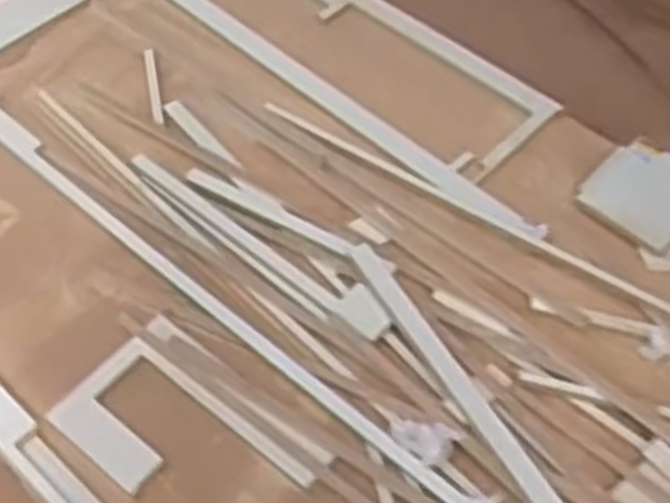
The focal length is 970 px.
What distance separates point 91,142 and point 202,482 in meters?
0.695

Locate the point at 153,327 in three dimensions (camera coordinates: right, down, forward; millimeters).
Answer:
(-294, 122, 1565)

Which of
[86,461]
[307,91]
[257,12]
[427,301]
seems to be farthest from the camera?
[257,12]

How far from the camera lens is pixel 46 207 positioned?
1.696 meters

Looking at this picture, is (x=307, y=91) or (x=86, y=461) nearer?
(x=86, y=461)

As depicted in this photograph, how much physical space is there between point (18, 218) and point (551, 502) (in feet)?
3.264

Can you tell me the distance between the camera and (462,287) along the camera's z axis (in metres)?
1.616

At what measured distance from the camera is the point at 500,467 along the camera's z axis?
1.424 meters

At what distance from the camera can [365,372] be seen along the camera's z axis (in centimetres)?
153.3

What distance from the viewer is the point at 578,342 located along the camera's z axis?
156.8 cm

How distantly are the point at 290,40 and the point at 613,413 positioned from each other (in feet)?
3.410

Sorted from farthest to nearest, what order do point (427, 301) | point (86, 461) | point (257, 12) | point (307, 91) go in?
1. point (257, 12)
2. point (307, 91)
3. point (427, 301)
4. point (86, 461)

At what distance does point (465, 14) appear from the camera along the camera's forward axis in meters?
2.324

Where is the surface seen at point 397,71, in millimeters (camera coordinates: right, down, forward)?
(126, -363, 1947)

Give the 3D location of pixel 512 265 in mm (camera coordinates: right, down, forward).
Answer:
(301, 23, 1649)

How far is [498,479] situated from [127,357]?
596mm

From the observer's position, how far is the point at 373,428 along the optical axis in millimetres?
1461

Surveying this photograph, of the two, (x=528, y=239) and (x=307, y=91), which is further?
(x=307, y=91)

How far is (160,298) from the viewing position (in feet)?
5.251

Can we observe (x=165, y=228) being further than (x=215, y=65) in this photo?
No

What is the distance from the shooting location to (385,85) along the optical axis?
195.2cm

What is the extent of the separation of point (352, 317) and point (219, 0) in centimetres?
91.2

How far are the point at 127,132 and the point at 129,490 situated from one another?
695mm
